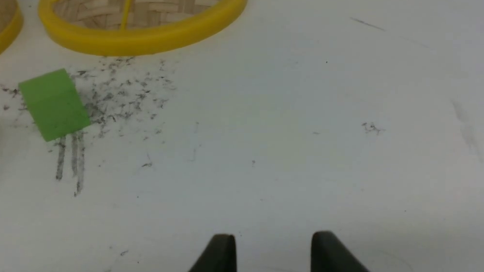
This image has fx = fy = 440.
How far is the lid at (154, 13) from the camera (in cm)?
43.8
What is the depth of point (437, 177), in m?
0.275
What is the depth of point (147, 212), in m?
0.271
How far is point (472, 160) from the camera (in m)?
0.282
